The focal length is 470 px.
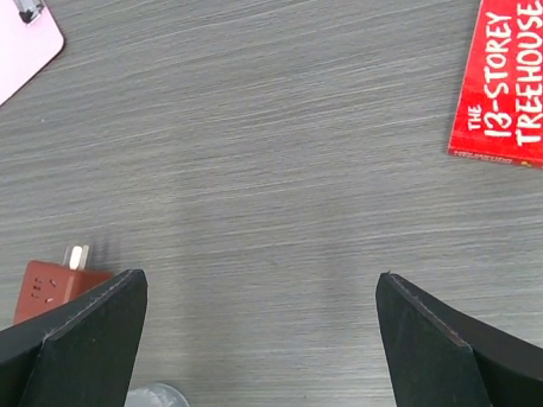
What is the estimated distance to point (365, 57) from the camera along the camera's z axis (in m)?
0.397

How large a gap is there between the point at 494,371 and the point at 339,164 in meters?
0.318

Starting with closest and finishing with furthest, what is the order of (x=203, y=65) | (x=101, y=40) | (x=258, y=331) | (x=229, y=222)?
1. (x=258, y=331)
2. (x=229, y=222)
3. (x=203, y=65)
4. (x=101, y=40)

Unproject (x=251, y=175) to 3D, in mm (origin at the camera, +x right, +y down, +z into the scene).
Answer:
(-18, -24, 403)

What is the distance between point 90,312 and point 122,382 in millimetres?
33

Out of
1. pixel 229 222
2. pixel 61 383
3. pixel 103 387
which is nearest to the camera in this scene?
pixel 61 383

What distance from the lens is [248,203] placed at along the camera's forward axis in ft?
1.305

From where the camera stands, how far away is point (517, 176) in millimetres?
343

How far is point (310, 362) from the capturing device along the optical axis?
0.355 meters

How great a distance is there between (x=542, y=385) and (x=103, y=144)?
1.477 ft

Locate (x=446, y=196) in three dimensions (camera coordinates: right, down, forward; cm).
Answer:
(13.2, -0.5, 35.4)

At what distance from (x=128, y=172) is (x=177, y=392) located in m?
0.204

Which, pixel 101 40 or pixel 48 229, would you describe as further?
pixel 101 40

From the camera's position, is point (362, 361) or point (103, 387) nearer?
point (103, 387)

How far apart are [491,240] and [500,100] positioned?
102 mm

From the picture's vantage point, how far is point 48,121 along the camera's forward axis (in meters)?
0.480

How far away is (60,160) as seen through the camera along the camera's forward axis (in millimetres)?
465

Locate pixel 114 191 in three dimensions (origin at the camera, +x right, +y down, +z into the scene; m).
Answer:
(-0.148, -0.011, 0.439)

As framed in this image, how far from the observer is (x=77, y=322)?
0.310ft

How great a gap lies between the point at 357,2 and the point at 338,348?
29.1cm

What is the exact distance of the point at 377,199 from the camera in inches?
14.48

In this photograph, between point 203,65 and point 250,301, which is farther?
point 203,65

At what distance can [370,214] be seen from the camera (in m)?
0.367
